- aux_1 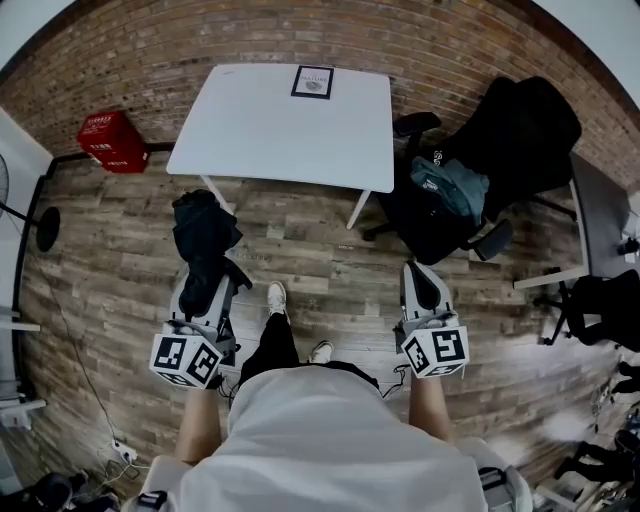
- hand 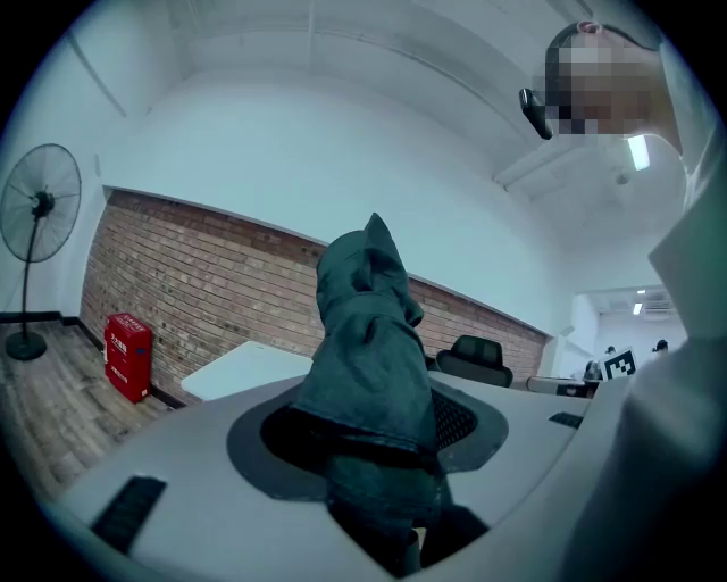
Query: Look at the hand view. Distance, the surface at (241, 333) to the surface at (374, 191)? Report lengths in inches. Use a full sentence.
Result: As the crow flies, the surface at (241, 333) to the surface at (374, 191) is 46.1 inches.
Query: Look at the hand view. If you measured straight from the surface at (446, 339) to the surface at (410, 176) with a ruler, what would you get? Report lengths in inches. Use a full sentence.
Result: The 3D distance between the surface at (446, 339) and the surface at (410, 176) comes to 48.2 inches.
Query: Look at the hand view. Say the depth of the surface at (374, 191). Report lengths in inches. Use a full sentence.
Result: The camera is separated from the surface at (374, 191) by 38.6 inches.
